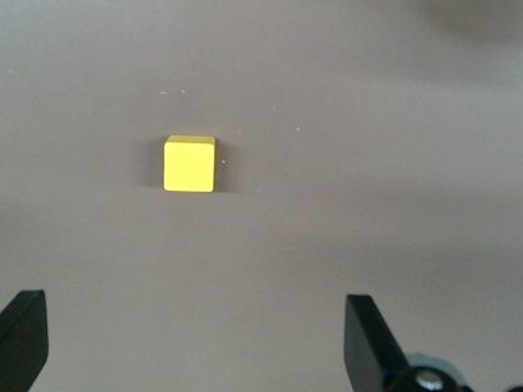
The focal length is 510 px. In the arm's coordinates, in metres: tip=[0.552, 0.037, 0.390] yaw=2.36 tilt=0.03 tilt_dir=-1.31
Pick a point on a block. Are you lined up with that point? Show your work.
Block: pixel (188, 153)
Spot straight below the gripper: (229, 139)
Error right in the image ~ -0.040 m
Error up in the image ~ -0.007 m
Image right, in the arm's axes = (cos(yaw), sin(yaw)) = (cos(2.36), sin(2.36)) = (-0.710, 0.704)
Image up, in the arm's axes = (-sin(yaw), cos(yaw)) = (-0.704, -0.710)
Move = error right * image right + error up * image up = -0.040 * (-0.710, 0.704) + (-0.007) * (-0.704, -0.710) = (0.033, -0.023) m
Goal = tip + move = (0.552, 0.037) + (0.033, -0.023) = (0.585, 0.014) m
Length of the move = sqrt(0.033**2 + (-0.023)**2) = 0.040 m
Lined up (within 0.02 m)? 0.040 >= 0.02, so no
